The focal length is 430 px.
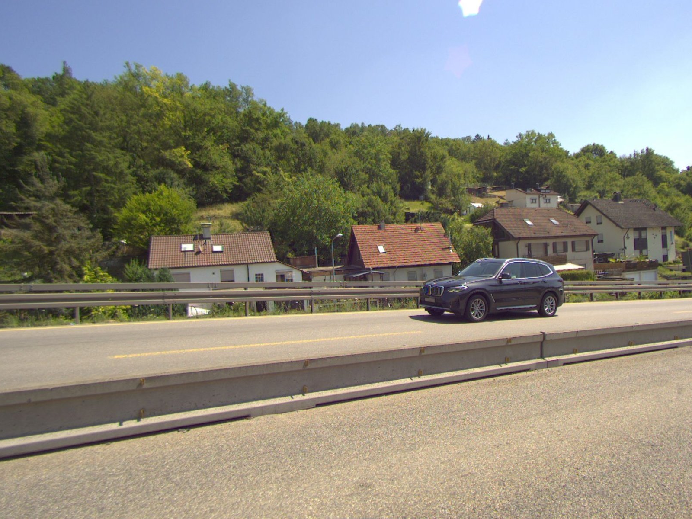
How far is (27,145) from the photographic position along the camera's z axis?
61.5 metres

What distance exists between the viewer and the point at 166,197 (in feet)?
160

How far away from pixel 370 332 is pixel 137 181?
6152 centimetres

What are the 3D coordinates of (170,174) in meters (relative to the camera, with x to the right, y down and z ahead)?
(-24.70, -11.61, 61.77)

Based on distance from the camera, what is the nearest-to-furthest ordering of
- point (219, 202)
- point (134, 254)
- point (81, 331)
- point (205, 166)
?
point (81, 331) < point (134, 254) < point (219, 202) < point (205, 166)

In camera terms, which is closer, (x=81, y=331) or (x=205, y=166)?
(x=81, y=331)

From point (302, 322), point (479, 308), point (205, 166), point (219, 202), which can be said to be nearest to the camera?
point (302, 322)

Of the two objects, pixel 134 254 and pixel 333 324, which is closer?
pixel 333 324

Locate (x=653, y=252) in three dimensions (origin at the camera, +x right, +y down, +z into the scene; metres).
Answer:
(48.45, -1.05, 64.63)

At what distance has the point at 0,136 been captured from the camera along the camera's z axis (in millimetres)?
53910

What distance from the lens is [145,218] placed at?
150 ft

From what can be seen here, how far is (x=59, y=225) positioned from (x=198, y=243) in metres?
13.5

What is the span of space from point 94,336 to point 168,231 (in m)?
42.0

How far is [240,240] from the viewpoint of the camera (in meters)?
42.4

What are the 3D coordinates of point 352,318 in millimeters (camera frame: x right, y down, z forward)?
(174, 1463, 10889)

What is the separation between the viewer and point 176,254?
39.5 metres

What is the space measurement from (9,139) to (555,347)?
67748 mm

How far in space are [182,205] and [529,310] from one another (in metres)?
42.8

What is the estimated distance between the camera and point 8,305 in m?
9.63

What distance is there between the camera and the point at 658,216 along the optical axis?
65.4 meters

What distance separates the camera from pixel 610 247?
63346 mm

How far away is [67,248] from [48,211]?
8.35 feet

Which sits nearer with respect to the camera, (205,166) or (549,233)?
(549,233)
